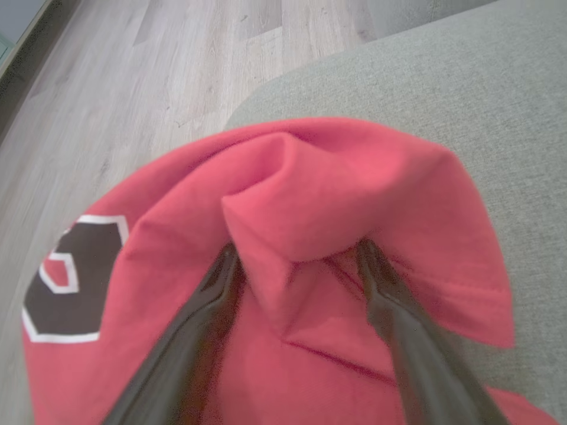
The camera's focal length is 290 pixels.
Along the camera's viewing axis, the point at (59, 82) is 1497 mm out.
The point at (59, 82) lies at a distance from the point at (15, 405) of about 1460 mm.
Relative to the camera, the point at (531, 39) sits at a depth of 185 mm.
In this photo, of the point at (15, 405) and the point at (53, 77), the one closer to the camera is the point at (15, 405).
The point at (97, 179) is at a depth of 1000 mm.
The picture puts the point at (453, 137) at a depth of 174 mm.
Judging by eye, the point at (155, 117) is 1025 mm from the camera.
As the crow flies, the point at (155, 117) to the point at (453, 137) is 1050 mm.
